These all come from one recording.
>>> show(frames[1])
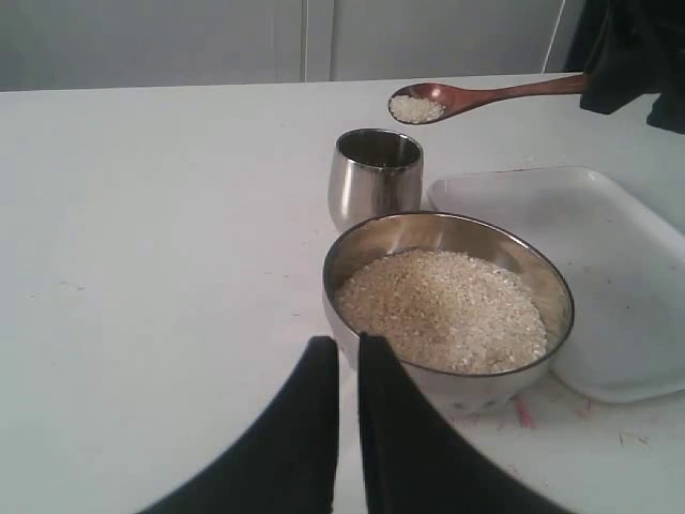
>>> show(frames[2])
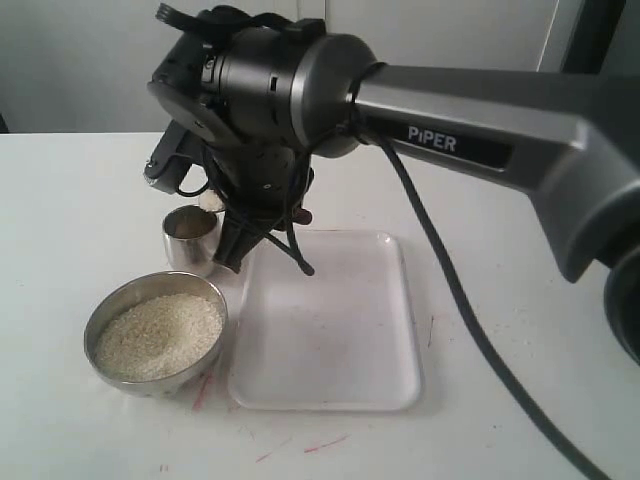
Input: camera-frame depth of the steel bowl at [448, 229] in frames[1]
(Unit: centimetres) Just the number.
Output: 41.9
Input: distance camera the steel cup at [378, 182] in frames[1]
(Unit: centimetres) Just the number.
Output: 43.4
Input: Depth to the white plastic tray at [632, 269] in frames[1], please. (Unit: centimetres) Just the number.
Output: 48.2
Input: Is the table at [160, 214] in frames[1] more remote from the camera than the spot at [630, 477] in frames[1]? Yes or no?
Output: Yes.
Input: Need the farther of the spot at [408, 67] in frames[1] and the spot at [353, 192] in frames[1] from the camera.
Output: spot at [408, 67] in frames[1]
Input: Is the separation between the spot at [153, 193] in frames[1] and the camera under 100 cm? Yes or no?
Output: Yes.
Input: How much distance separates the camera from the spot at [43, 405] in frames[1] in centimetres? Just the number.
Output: 34.2
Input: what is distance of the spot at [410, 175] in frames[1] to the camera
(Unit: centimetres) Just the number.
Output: 44.0
